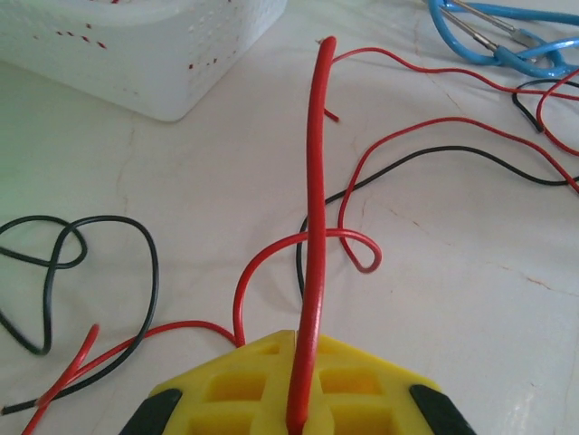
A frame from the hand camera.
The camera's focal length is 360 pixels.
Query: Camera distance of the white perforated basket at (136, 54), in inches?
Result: 7.8 inches
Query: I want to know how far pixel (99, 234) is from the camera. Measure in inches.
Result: 8.5 inches
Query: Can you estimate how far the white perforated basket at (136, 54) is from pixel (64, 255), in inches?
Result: 4.8 inches
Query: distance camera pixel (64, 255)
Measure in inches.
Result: 8.2 inches
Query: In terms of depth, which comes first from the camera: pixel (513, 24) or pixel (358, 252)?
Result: Pixel (358, 252)
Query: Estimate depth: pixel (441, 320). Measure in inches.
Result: 7.6 inches
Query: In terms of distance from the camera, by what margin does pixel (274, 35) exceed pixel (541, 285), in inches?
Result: 5.2 inches
